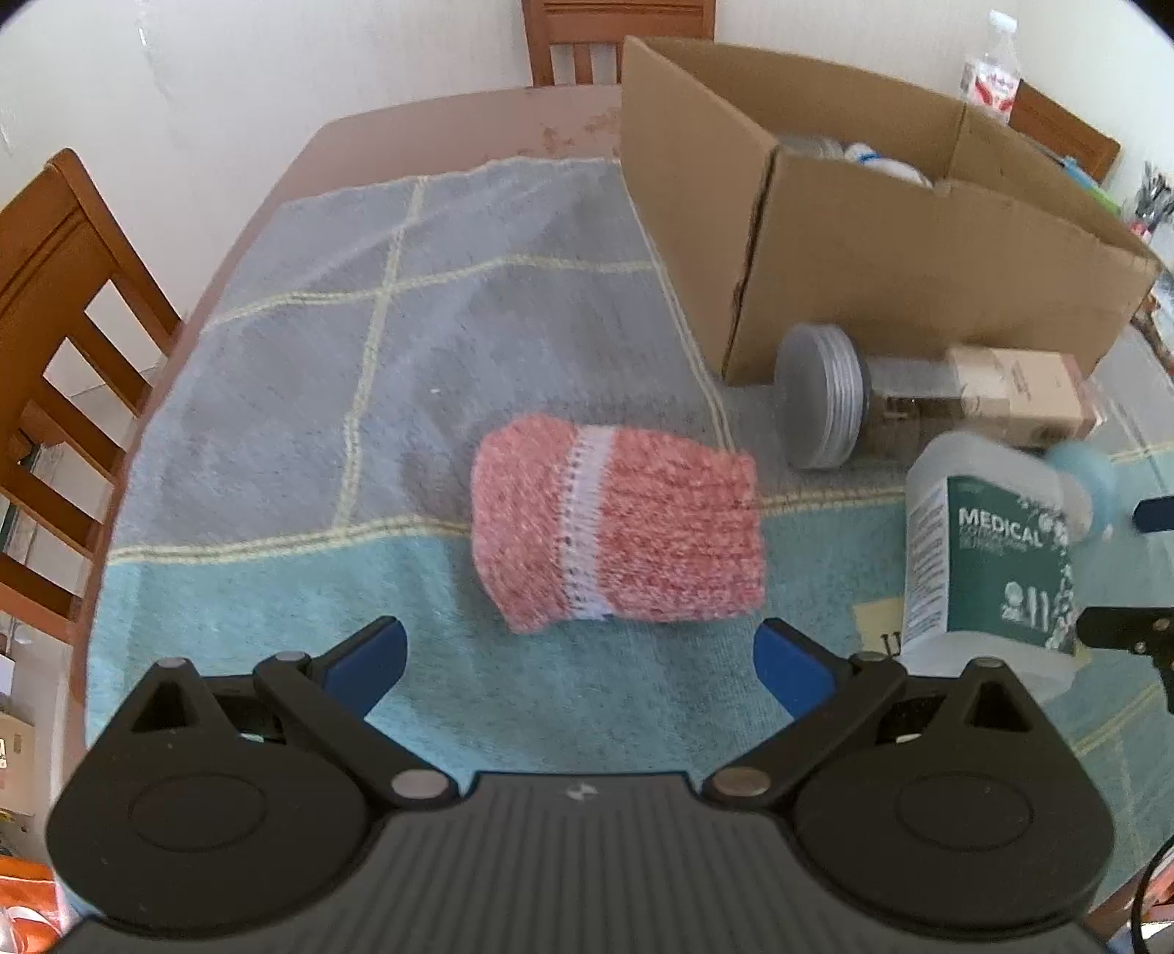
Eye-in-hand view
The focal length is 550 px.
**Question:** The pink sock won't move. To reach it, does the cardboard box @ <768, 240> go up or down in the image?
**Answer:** down

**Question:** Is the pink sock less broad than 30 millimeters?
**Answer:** No

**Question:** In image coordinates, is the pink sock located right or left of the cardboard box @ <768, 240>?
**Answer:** left

